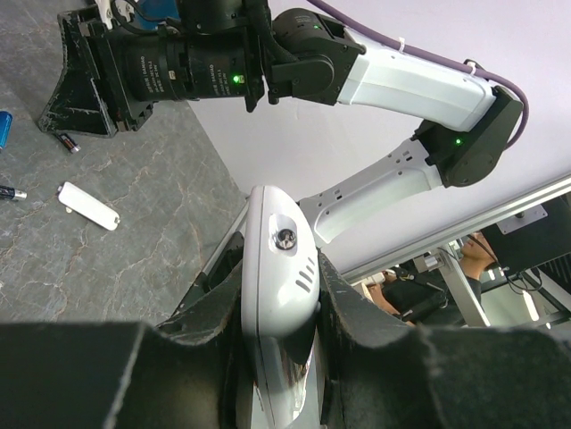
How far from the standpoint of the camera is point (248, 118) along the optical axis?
0.774m

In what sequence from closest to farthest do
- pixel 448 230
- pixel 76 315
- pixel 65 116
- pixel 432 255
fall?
pixel 76 315 → pixel 65 116 → pixel 448 230 → pixel 432 255

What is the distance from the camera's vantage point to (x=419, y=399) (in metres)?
0.035

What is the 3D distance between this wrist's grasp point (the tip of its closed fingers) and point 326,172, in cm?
67.9

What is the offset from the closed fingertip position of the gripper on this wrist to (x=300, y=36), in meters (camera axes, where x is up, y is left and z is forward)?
(0.167, -0.010, 0.137)

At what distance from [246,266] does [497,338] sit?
0.192 ft

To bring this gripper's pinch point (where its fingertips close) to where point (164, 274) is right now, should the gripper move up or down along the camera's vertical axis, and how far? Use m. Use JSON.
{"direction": "down", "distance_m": 0.051}

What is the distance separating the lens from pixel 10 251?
0.256 metres

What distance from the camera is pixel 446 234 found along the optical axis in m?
0.827

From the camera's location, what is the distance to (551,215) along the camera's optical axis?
893 millimetres

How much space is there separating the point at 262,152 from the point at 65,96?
0.510 meters

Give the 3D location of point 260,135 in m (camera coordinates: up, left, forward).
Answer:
(0.179, 0.070, 0.787)

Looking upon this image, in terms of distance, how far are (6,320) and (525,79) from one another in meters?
0.891

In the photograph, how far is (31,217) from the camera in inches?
11.20

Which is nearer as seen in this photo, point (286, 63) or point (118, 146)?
point (286, 63)

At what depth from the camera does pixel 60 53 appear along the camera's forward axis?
41.3 cm

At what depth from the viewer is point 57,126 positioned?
12.92 inches

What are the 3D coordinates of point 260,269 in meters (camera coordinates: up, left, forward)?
(-0.013, 0.007, 0.082)

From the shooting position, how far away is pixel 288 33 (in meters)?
0.293

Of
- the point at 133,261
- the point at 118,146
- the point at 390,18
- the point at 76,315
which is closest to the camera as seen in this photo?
the point at 76,315

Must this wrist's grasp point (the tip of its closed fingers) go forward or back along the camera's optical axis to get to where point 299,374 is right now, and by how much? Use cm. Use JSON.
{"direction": "back", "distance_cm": 5.6}

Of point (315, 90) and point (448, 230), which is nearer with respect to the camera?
point (315, 90)

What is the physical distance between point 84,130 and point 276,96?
18.5cm

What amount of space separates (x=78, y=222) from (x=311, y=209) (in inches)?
11.23

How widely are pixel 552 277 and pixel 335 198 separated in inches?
179.46

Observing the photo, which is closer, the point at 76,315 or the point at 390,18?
the point at 76,315

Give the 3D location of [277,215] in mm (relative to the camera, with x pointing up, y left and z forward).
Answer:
(0, 3, 91)
